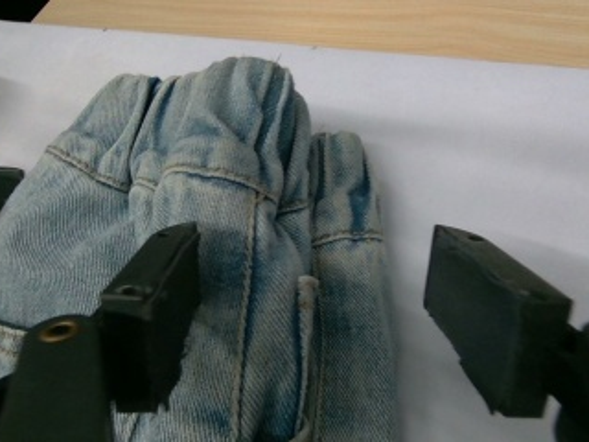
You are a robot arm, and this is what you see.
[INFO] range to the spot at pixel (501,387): 7.3 cm
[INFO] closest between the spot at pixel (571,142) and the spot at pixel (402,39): the spot at pixel (571,142)
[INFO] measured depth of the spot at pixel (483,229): 14.3 cm
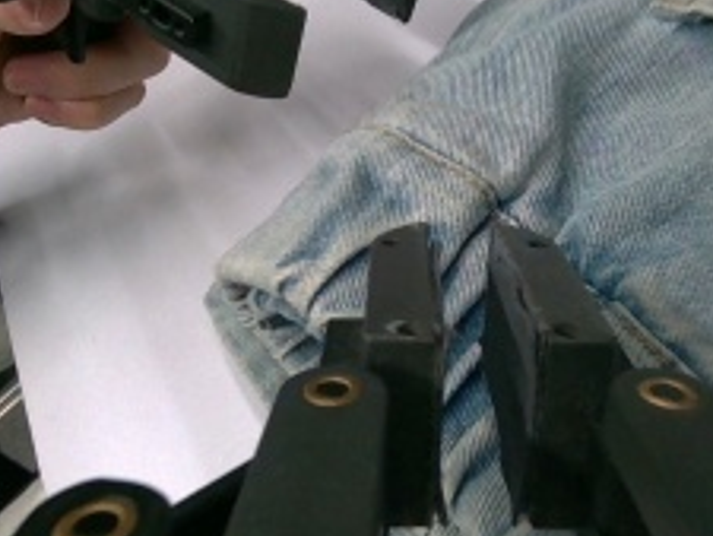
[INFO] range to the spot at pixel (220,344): 24.3 cm
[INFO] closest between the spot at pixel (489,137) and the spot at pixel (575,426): the spot at pixel (575,426)
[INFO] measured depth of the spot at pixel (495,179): 13.1 cm
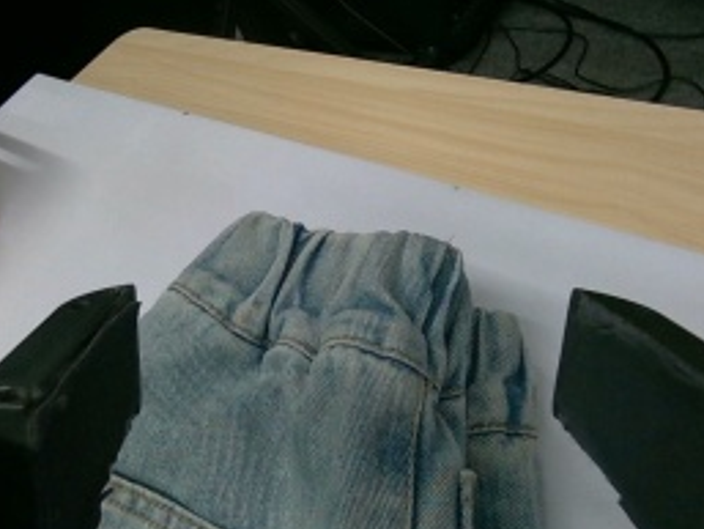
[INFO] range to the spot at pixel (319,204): 30.3 cm
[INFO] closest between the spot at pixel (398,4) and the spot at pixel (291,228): the spot at pixel (291,228)
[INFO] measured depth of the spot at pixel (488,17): 144.7 cm
